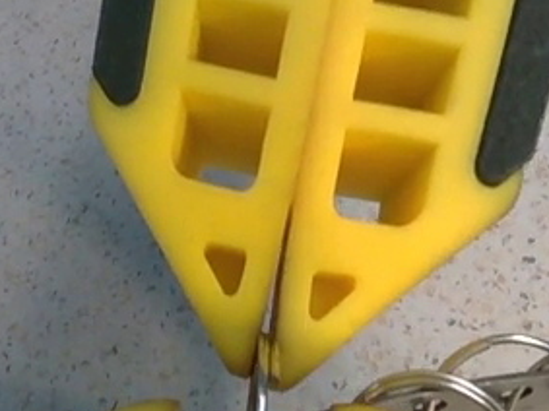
Question: How far away from the viewer does point [24, 276] sit? Use centimetres. Round it.
Answer: Depth: 30 centimetres.

Question: Tell me the distance between the camera and point [528, 26]. Use centimetres. Round it.
Answer: That's 8 centimetres.

Question: Who's closer to the camera, point [309, 144] or point [542, 258]?
Answer: I'd say point [309, 144].

Question: From where this photo was taken, how far away is point [365, 377]? Use centimetres. Round it.
Answer: Close to 24 centimetres.

Question: Of the two, point [299, 161] and point [18, 63], which is closest to the camera?
Answer: The closer one is point [299, 161].

Question: Can you measure point [365, 377] to point [528, 26]? Use centimetres. Round it.
Answer: I'd say 18 centimetres.

